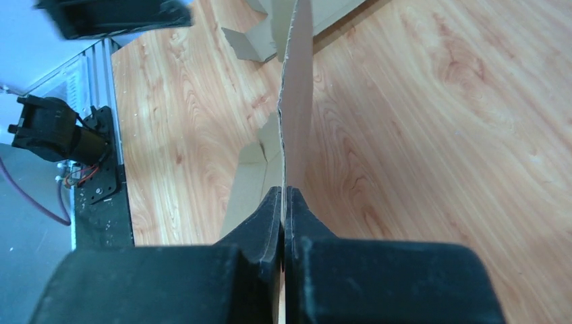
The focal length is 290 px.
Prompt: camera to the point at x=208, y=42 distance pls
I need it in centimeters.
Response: approx. 56 centimeters

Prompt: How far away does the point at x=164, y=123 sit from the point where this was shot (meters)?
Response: approx. 0.53 meters

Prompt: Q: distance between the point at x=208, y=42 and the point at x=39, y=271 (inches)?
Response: approx. 21 inches

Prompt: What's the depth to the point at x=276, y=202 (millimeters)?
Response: approx. 119 millimeters

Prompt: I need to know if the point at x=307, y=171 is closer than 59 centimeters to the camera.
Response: yes

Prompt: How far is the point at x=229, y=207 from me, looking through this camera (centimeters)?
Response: approx. 43 centimeters

